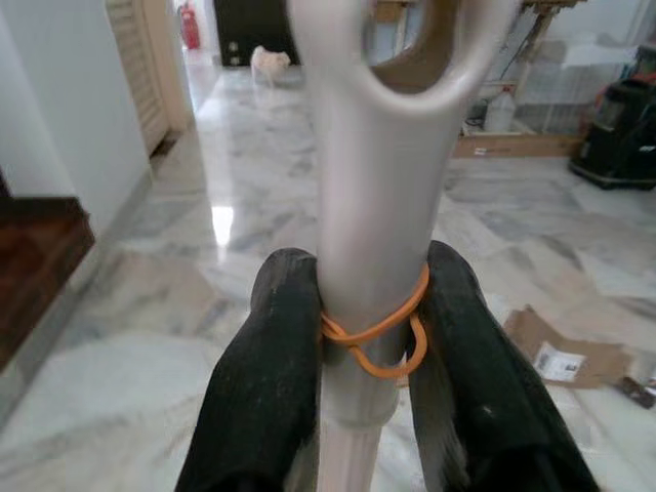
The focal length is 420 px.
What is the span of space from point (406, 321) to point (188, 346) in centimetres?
107.1

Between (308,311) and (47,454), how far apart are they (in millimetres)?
1045

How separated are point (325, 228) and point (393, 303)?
1.9 centimetres

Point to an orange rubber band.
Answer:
[373, 334]

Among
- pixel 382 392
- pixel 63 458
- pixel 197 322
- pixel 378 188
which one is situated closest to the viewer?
pixel 378 188

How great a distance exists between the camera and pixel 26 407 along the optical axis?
0.92 meters

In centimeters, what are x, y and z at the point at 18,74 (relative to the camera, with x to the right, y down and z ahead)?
(-74.4, -40.7, 100.8)

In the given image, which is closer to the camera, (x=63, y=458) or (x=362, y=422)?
(x=362, y=422)

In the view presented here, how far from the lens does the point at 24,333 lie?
0.95 meters

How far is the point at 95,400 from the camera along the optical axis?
930 millimetres

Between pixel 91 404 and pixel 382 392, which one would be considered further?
pixel 91 404

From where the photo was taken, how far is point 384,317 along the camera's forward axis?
77 millimetres

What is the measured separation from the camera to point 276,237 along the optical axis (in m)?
1.46

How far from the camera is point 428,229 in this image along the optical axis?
7.1cm

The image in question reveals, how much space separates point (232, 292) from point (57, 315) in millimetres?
442

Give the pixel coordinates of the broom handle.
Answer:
[384, 183]

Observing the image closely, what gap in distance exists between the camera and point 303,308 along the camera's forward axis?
6.9cm

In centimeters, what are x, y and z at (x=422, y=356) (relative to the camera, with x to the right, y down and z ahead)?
(1.6, 1.9, 7.0)

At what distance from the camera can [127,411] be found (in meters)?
0.91
